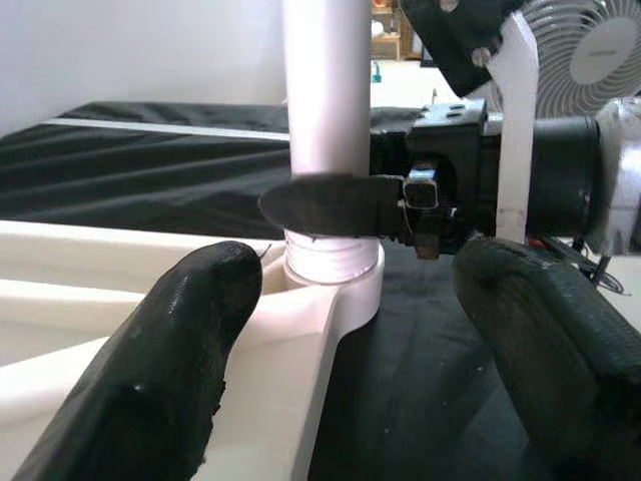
As far as I can tell, the surface at [345, 216] is 17 cm from the camera.
As far as I can tell, the surface at [378, 347] is 24 cm from the camera.
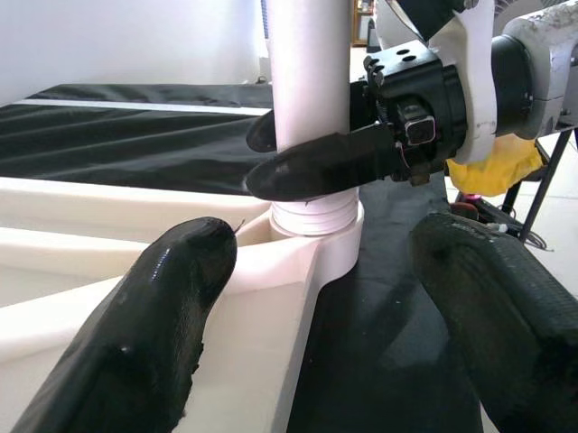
As far as I can tell, the surface at [368, 310] is 22 cm from the camera.
As far as I can tell, the surface at [574, 116] is 17 cm from the camera.
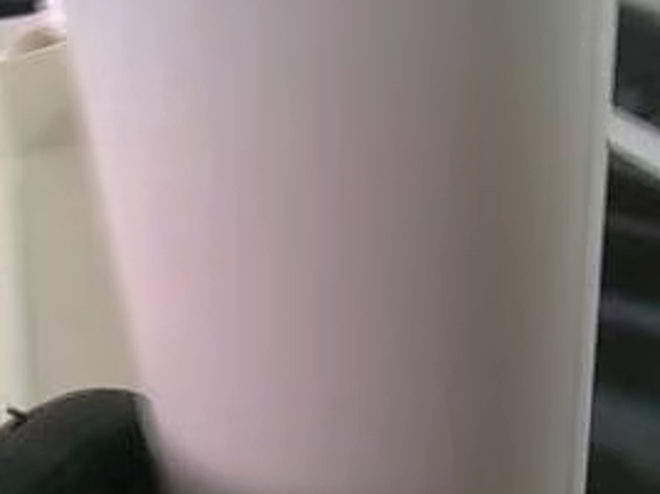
As far as I can tell, the surface at [295, 465] is 8 cm from the camera.
As far as I can tell, the surface at [124, 35] is 7 cm from the camera.
